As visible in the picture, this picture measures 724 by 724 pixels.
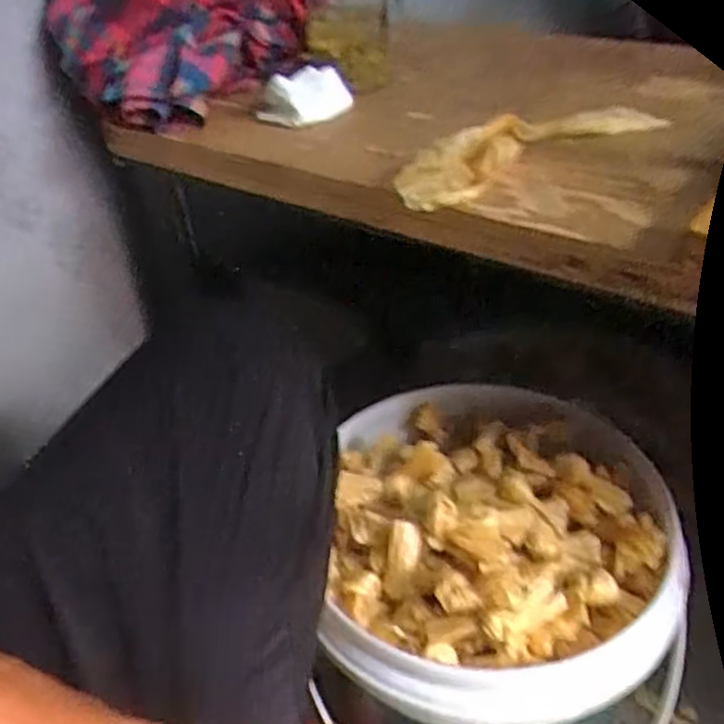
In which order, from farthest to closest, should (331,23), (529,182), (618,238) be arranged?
(331,23)
(529,182)
(618,238)

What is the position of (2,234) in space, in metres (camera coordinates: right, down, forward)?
(-0.321, -0.114, 0.656)

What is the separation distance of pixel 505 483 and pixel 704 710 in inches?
13.47

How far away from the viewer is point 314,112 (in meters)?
0.608

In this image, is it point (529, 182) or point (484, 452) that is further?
point (484, 452)

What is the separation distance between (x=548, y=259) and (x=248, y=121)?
29.7cm

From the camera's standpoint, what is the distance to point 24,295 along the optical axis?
2.200 feet

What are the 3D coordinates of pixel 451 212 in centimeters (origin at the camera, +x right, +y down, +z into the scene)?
(5.4, -9.0, 44.0)

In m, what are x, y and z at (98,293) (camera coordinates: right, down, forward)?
(-0.248, -0.065, 0.691)

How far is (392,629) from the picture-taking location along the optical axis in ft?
1.442

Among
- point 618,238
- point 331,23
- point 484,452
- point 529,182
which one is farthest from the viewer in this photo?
point 331,23

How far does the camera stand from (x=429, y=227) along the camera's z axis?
449mm

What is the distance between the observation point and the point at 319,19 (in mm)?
633

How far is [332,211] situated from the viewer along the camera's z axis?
0.511 m

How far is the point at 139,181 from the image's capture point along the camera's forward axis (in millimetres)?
639

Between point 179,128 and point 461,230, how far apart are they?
0.895 feet

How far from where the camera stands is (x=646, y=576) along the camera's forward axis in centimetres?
46.6

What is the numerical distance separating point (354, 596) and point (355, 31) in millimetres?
472

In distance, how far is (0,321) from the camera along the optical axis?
0.665 m

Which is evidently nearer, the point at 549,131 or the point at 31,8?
the point at 549,131

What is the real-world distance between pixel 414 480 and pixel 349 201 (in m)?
0.201

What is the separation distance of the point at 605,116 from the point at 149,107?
0.340 metres

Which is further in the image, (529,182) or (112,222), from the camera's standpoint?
(112,222)
